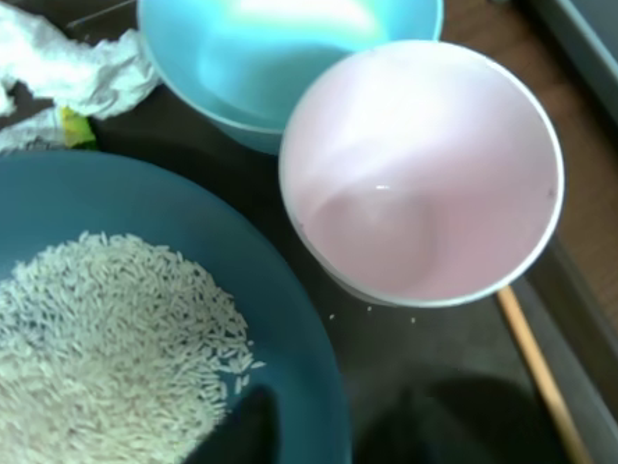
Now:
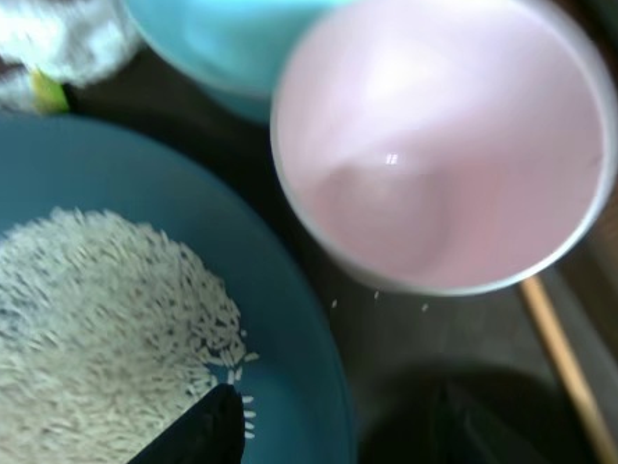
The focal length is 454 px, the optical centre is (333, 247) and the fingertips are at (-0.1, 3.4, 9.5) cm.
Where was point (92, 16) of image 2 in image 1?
[118, 60]
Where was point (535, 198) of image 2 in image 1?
[499, 227]
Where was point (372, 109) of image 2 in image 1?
[365, 146]
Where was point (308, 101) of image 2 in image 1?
[311, 142]
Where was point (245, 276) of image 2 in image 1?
[251, 292]
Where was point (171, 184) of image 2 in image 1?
[185, 209]
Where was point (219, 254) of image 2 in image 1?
[228, 272]
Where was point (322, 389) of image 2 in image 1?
[322, 390]
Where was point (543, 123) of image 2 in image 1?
[507, 163]
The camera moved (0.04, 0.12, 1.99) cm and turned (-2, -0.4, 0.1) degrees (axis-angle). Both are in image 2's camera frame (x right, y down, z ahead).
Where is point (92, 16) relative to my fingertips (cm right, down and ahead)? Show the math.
In image 1: (118, 60)
Lens distortion: small
With the camera's turn undone = (118, 60) rotated by (2, 0.4, -0.1) degrees = (118, 42)
Disparity in x = 118 - 92 = 26 px
Pixels from centre = 118 - 333 = -215 px
Depth = (focal length · move right - pixels from centre · move ahead) / disparity = (454 · 0.04 - (-215) · 1.99) / 26 = (18.16 - (-427.85)) / 26 = 446.01 / 26 = 17.2 cm
Right of the camera ≈ -9.3 cm
Down from the camera ≈ -8.9 cm
From the fingertips = (right, down, depth) - fingertips = (-9.3, -8.9, 17.2) - (-0.1, 3.4, 9.5) = (-9.2, -12.3, 7.7) cm
If I closed now, would that point be between the fingertips? no
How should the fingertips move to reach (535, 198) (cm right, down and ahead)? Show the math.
In image 1: (499, 227)
Lens distortion: small
With the camera's turn undone = (499, 227) rotated by (2, 0.4, -0.1) degrees = (503, 211)
Disparity in x = 503 - 535 = -32 px
Pixels from centre = 503 - 333 = 170 px
Depth = (focal length · move right - pixels from centre · move ahead) / disparity = (454 · 0.04 - 170 · 1.99) / (-32) = (18.16 - 338.3) / (-32) = -320.14 / (-32) = 10.0 cm
Right of the camera = (x - centre x) · depth / focal length = (535 - 333) · 10.0 / 454 = 4.4 cm
Down from the camera = (y - centre y) · depth / focal length = (198 - 247) · 10.0 / 454 = -1.1 cm
From the fingertips = (right, down, depth) - fingertips = (4.4, -1.1, 10.0) - (-0.1, 3.4, 9.5) = (4.5, -4.5, 0.5) cm
If I closed now, would that point be between the fingertips? no
